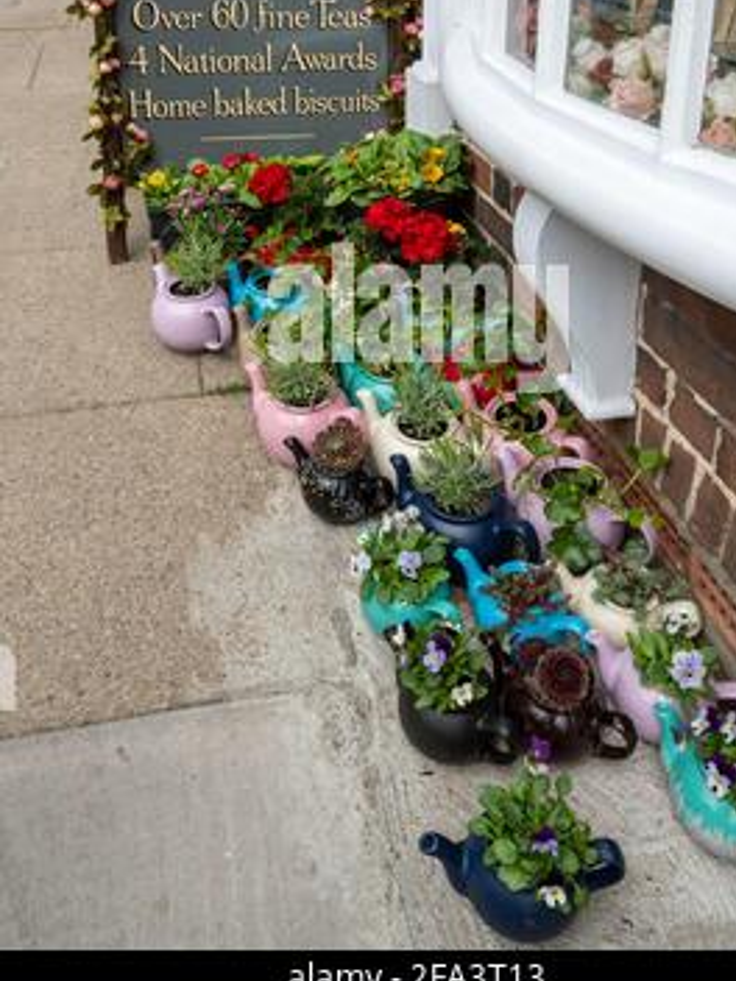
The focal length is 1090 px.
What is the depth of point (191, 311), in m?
3.324
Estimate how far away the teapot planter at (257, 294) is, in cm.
327.5
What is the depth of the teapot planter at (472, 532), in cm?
229.7
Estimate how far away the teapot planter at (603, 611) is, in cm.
207.8
